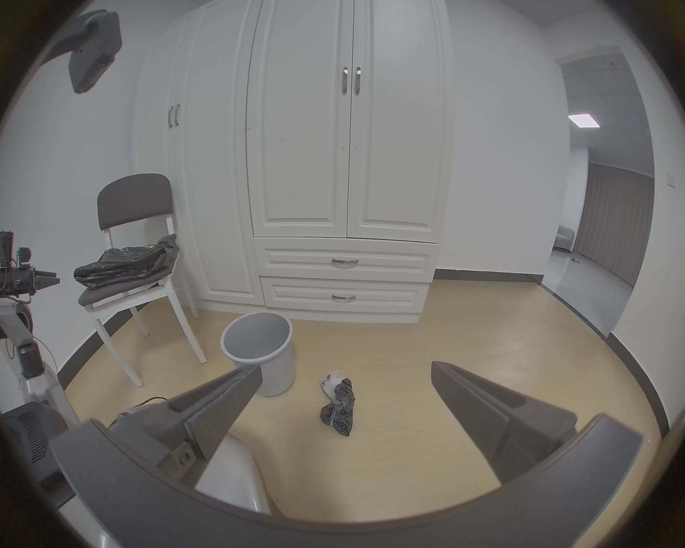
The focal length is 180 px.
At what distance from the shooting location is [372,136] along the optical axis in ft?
1.839

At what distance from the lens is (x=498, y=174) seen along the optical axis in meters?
1.030

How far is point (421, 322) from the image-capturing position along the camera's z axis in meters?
0.951

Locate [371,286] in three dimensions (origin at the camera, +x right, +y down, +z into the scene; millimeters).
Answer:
(129, 55, 828)

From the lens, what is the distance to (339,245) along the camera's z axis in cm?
74.1

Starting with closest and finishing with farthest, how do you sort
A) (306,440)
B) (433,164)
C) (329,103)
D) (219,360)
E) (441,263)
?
(306,440) < (329,103) < (433,164) < (219,360) < (441,263)

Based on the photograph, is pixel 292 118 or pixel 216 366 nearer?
pixel 292 118

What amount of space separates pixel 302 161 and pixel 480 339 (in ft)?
3.879

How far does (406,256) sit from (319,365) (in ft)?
1.884

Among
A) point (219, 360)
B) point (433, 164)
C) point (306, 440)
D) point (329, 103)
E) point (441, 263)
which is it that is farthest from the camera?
point (441, 263)

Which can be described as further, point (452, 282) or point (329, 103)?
point (452, 282)

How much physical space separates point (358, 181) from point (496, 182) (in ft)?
4.041

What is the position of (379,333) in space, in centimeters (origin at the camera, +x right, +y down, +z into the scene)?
(18.4, 29.0, 88.4)

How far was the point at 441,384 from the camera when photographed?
0.081 meters

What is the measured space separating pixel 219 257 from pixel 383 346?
881 millimetres

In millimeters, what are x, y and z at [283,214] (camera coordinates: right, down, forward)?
(-237, -241, 700)

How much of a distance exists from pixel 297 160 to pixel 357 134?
23.5 cm

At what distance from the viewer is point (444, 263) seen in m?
1.375

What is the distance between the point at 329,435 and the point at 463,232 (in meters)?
1.499

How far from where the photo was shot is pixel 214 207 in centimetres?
68.3

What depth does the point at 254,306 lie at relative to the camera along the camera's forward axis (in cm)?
91.7

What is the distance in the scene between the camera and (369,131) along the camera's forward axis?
21.75 inches
